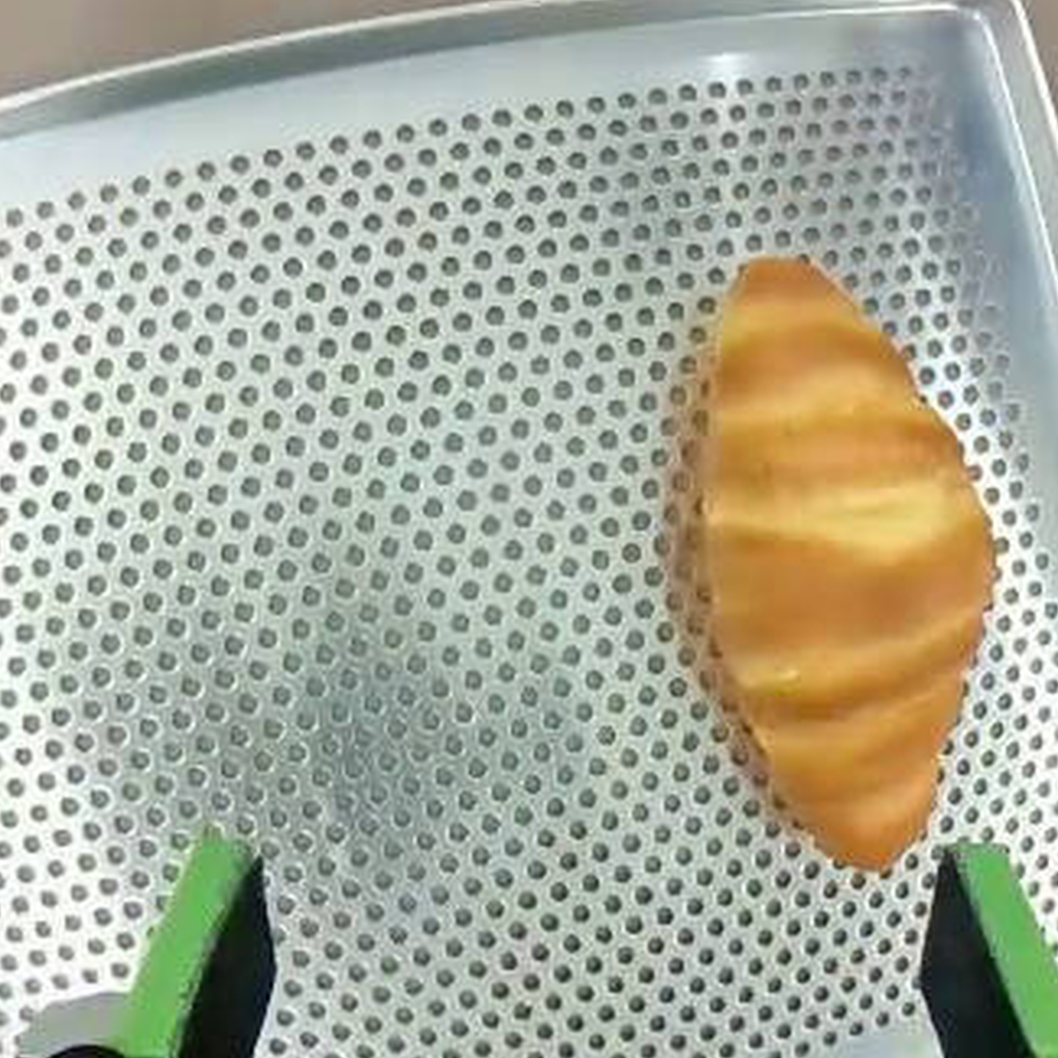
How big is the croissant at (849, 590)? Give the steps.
Real size: about 13.4 cm
Edge pixels: (849, 297), (849, 864)
Apparent size = 864 - 297 = 567 px
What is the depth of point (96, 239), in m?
0.259
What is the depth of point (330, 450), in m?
0.271
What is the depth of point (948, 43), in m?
0.305
